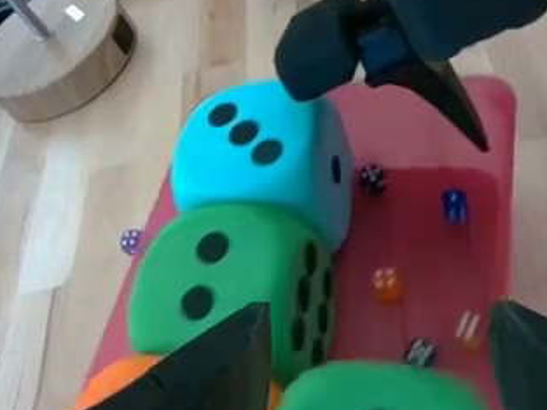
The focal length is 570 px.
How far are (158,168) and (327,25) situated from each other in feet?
0.70

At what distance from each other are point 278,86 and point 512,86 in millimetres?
162

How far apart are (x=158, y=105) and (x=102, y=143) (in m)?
0.05

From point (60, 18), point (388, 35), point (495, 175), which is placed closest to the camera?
point (388, 35)

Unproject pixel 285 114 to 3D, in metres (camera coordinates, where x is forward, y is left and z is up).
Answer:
(0.288, -0.007, 0.046)

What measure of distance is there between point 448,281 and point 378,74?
0.12 meters

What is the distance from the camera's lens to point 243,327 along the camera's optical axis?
92 mm

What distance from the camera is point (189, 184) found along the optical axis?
0.939 feet

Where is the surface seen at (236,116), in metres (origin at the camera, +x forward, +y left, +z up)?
(0.302, 0.018, 0.046)

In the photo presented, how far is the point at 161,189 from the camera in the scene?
0.41 m

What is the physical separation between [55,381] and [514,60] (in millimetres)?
359

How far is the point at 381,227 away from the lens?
0.33 meters

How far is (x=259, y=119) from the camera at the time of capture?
294mm

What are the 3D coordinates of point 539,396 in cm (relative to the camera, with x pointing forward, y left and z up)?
(8.2, -4.1, -2.9)

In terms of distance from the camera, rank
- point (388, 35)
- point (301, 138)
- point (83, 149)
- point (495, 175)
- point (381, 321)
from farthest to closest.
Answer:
1. point (83, 149)
2. point (495, 175)
3. point (381, 321)
4. point (301, 138)
5. point (388, 35)

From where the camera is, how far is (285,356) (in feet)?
0.75

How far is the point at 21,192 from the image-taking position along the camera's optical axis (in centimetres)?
46.5

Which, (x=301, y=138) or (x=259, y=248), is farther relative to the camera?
(x=301, y=138)

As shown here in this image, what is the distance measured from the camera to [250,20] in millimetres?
487

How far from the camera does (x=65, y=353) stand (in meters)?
0.36

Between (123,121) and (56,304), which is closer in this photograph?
(56,304)

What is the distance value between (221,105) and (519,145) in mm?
179

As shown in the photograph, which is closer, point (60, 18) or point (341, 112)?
point (341, 112)
